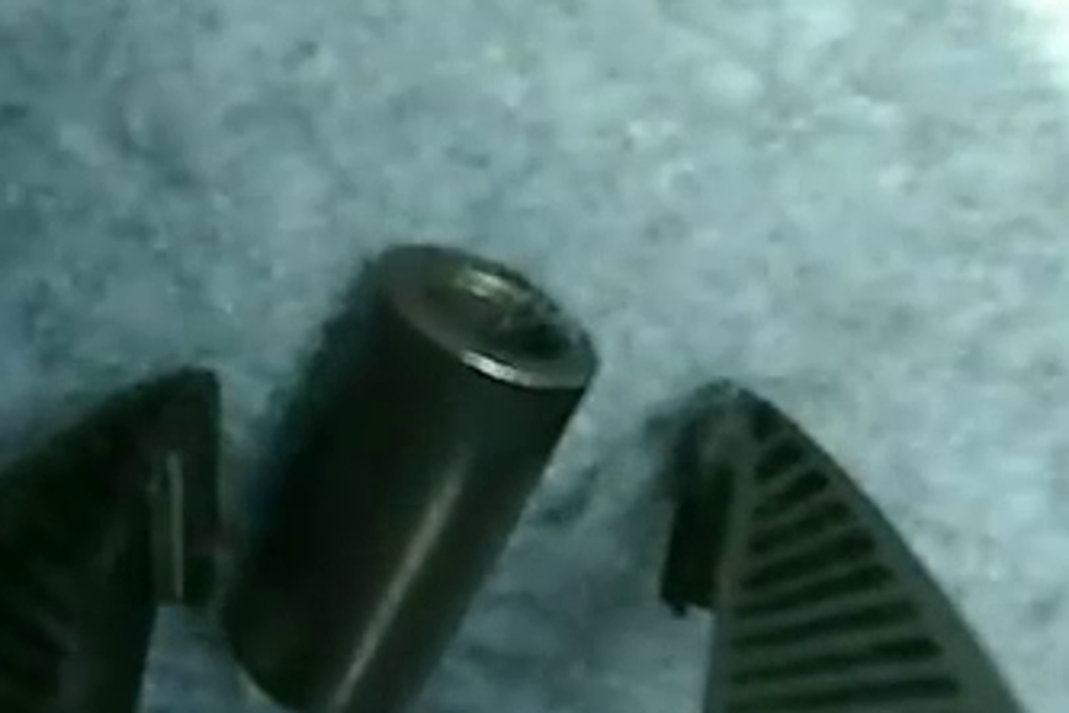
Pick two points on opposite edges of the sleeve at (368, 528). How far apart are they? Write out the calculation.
True span ≈ 3.7 cm
Edge pixels: (277, 699), (507, 268)
Span in pixels = sqrt((507 - 277)^2 + (699 - 268)^2) = 489 px
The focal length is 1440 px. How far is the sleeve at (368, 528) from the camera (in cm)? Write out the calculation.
Distance = focal length * true span / span in pixels = 1440 * 3.7 / 489 = 10.9 cm
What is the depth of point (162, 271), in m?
0.114
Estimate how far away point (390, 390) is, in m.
0.103
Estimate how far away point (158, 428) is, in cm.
10.7
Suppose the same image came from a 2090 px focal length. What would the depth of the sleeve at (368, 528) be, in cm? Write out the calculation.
Distance = focal length * true span / span in pixels = 2090 * 3.7 / 489 = 15.8 cm
